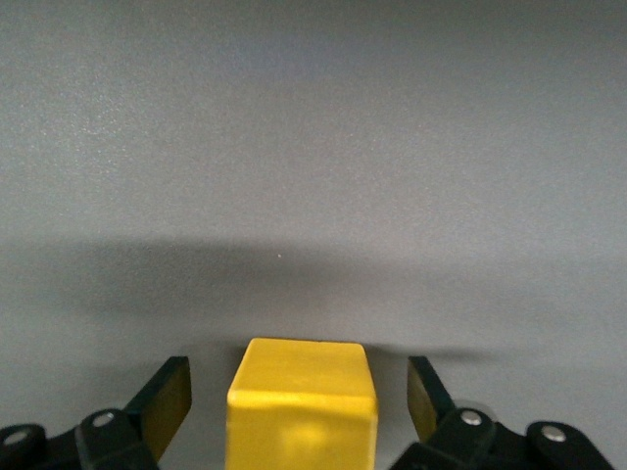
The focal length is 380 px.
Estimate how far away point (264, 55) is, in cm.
15.8
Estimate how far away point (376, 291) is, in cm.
16.8
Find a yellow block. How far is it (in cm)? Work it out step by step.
Location: (301, 400)
Edge pixels: (227, 404), (376, 404)
Size in pixels = 376 - 227 = 149 px
Physical size: about 4.7 cm
Depth = focal length * physical size / size in pixels = 380 * 4.7 / 149 = 12.0 cm
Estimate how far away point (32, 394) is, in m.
0.169
